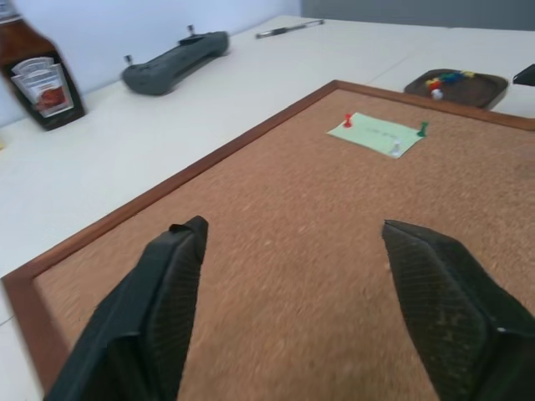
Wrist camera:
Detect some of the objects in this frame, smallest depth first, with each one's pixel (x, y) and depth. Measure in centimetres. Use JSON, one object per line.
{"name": "cork board", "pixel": [298, 300], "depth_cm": 18.7}
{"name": "green paper note", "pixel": [392, 139], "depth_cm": 29.6}
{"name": "brown tray", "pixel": [481, 91], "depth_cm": 34.1}
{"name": "push pin", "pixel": [436, 93], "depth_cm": 34.4}
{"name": "brown sauce bottle", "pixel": [32, 67], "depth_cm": 42.3}
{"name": "gray hole punch", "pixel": [160, 74], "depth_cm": 48.7}

